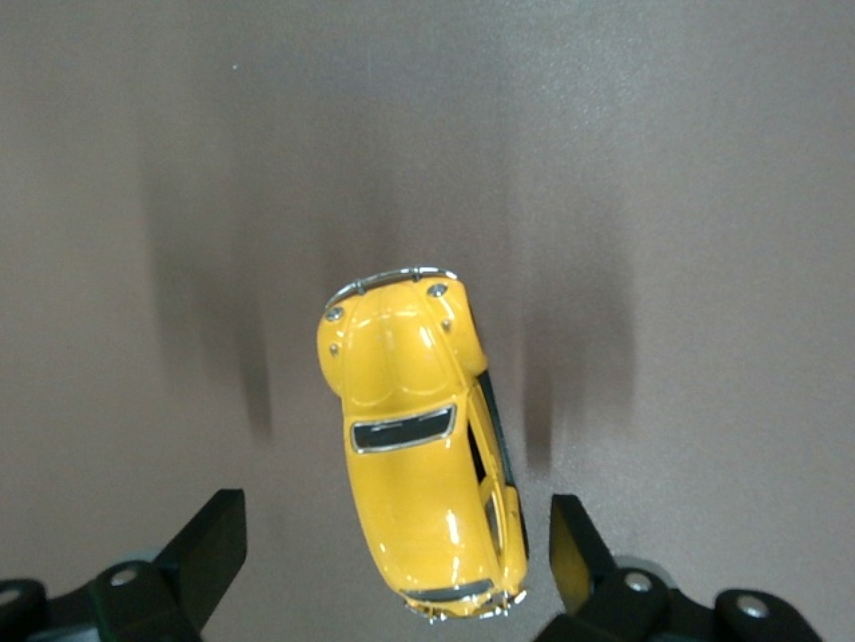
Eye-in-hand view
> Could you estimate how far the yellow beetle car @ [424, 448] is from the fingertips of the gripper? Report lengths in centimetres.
I estimate 4.2 cm.
